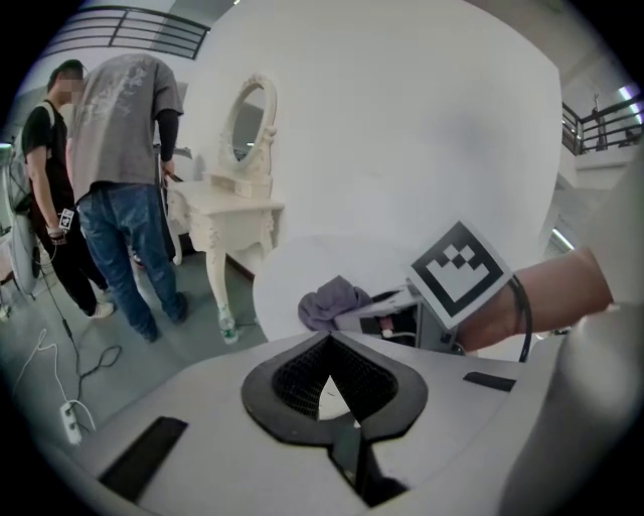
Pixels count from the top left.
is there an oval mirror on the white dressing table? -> Yes, an oval mirror stands on top of it.
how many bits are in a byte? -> 8 bits
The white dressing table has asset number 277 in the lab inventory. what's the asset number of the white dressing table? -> Its asset number is 277.
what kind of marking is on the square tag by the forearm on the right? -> black and white blocky marker pattern
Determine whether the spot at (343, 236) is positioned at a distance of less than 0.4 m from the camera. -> No.
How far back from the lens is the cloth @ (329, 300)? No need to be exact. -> Roughly 0.20 m.
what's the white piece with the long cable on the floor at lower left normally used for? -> It looks like a power strip, used to plug in several electrical devices.
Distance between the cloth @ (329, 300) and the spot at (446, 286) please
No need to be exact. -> Roughly 0.14 m.
